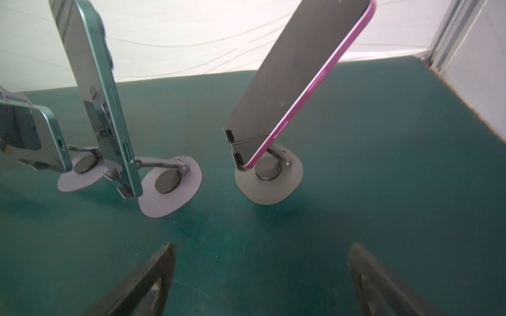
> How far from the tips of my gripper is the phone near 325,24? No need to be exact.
145 mm.
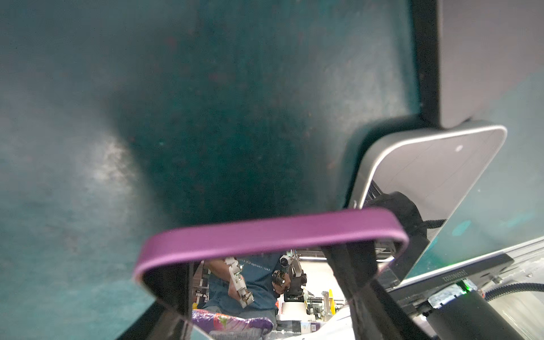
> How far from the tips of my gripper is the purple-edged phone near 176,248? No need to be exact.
64 mm.
